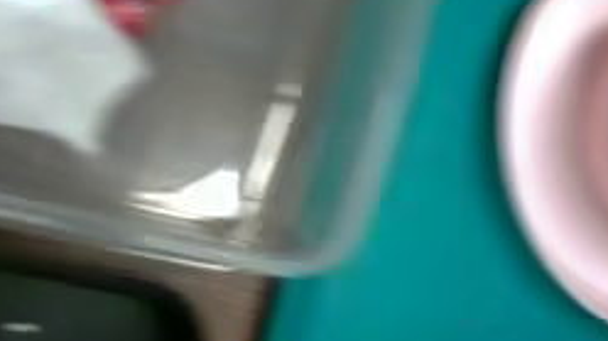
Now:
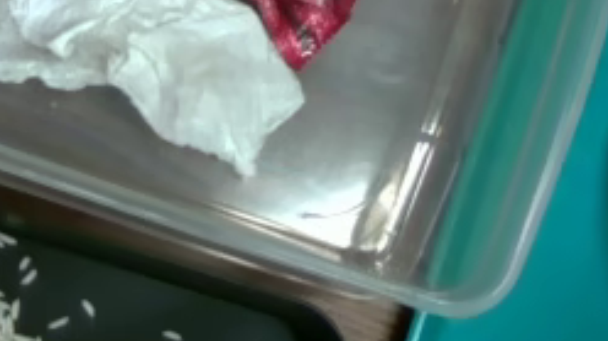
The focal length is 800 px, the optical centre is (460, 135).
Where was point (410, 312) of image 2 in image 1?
[277, 279]
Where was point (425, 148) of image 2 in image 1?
[284, 109]
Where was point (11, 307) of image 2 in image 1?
out of view
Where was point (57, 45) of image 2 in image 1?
out of view
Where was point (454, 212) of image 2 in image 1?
[316, 172]
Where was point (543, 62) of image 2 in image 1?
[378, 8]
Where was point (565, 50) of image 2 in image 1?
out of view
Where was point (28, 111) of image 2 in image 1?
out of view
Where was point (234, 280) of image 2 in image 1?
[84, 263]
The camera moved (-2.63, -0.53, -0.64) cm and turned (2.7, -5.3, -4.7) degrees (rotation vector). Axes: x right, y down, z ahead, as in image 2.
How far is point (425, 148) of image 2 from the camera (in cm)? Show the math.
Same point in image 1: (284, 109)
Lens distortion: small
Without the rotation = (284, 109) rotated by (-2.7, 5.3, 4.7) degrees = (361, 136)
Shift in x = 361 - 425 = -64 px
Pixels from centre = 361 - 460 = -99 px
Depth = (focal length × move right - pixels from centre × move ahead) / shift = (800 × (-2.63) - (-99) × (-0.64)) / (-64) = (-2104 - 63.36) / (-64) = -2167.36 / (-64) = 33.9 cm
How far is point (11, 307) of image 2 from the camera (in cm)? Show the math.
Same point in image 1: out of view, so can't triangulate
Depth by eye ≈ 26.8 cm
